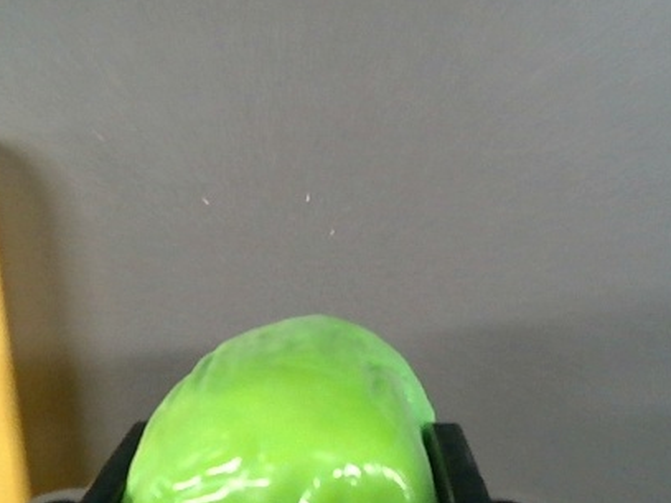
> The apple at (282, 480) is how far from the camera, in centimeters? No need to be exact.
12 cm
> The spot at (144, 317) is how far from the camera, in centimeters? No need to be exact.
28 cm
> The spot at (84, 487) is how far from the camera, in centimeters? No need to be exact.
28 cm
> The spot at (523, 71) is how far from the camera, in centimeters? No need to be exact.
27 cm
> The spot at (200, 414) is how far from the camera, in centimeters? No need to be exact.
13 cm
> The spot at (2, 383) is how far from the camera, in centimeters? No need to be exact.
27 cm
